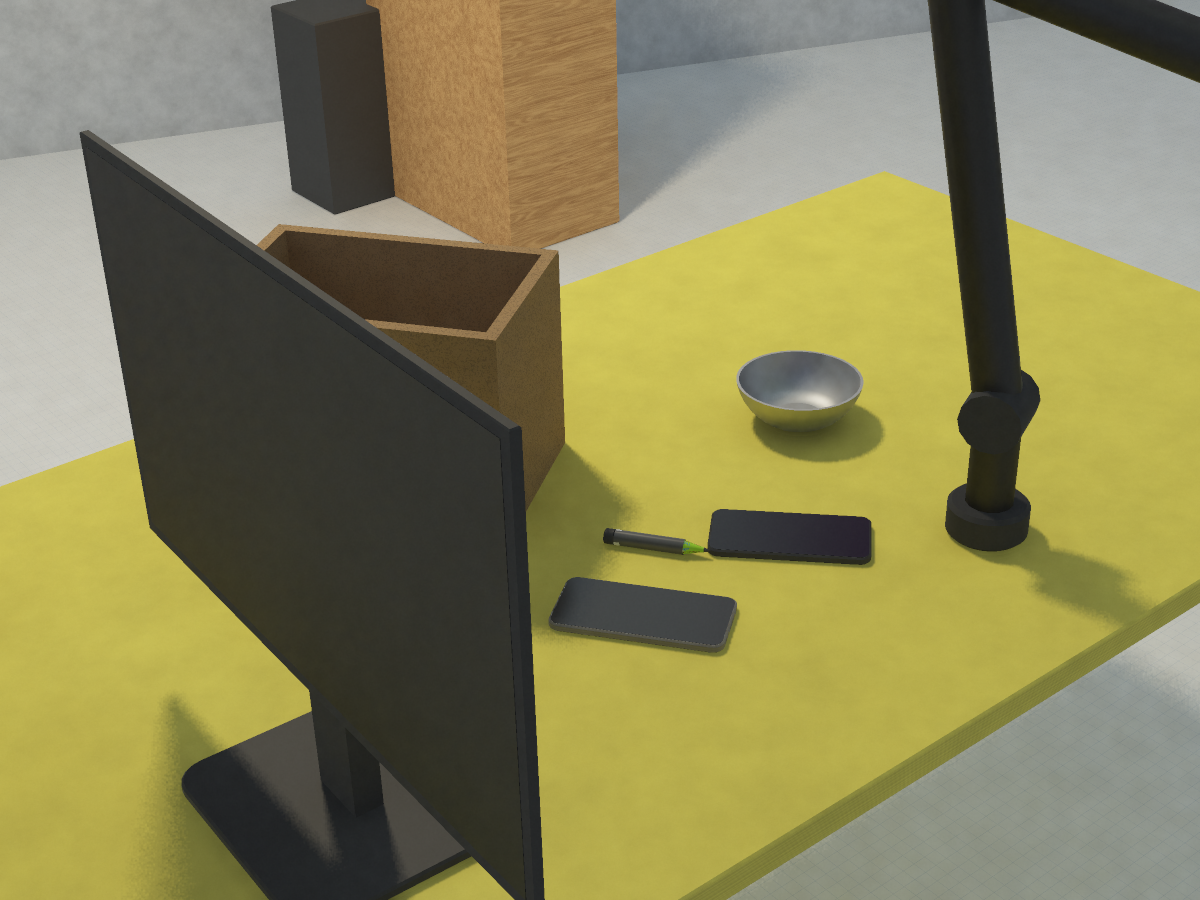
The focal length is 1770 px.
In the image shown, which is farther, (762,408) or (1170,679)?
(1170,679)

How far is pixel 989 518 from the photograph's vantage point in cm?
165.8

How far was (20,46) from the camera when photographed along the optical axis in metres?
4.573

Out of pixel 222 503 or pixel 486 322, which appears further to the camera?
pixel 486 322

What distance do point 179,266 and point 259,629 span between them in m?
0.294

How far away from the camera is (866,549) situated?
166.5 centimetres

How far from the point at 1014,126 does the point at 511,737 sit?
4.014 meters

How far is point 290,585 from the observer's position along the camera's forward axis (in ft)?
4.208

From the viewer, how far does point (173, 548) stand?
148.5cm

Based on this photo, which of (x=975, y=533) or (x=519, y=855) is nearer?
(x=519, y=855)

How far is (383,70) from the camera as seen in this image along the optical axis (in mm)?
4251

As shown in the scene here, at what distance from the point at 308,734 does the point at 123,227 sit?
1.421 ft

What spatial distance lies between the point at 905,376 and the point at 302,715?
0.831 meters

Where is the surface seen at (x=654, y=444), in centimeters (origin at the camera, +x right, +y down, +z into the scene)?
(5.7, -0.6, 185.7)

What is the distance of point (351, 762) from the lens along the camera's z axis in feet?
4.376

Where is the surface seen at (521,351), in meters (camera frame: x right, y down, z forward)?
(-0.074, -0.093, 1.669)

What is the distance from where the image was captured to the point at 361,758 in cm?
133.8
